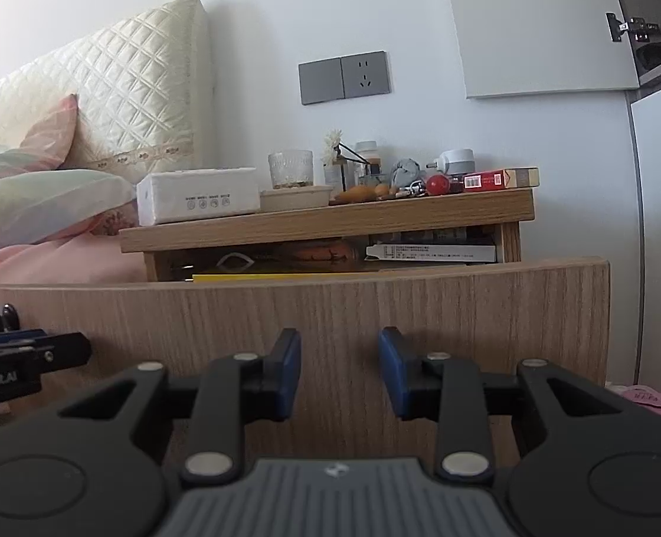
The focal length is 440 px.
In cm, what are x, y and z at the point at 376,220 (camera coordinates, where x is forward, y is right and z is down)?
(34.7, 3.6, -3.8)

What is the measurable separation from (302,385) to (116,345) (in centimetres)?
9.6

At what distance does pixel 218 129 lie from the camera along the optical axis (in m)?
0.855

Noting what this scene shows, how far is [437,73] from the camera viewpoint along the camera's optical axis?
0.735 metres

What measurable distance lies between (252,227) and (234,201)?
0.142 metres

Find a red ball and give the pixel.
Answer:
(438,185)

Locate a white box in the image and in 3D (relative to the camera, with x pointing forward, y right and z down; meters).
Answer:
(199,196), at (0.480, -0.150, -0.081)

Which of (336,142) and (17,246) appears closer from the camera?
(17,246)

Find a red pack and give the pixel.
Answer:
(493,179)

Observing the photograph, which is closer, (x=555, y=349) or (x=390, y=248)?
(x=555, y=349)

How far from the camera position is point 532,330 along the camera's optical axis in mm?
138

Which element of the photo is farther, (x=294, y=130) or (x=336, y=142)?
(x=294, y=130)

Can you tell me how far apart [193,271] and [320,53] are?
539mm

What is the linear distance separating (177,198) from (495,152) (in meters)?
0.559

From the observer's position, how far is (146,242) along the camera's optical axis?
416 mm

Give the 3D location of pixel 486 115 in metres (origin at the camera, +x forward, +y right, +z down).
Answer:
(0.727, 0.285, -0.274)

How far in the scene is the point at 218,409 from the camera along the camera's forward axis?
0.075 m

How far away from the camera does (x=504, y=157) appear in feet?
2.407

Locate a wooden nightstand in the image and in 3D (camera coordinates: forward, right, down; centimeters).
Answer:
(331,220), at (35.6, 0.1, -3.9)

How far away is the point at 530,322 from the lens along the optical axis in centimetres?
13.8

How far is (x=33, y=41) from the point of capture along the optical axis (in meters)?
0.941
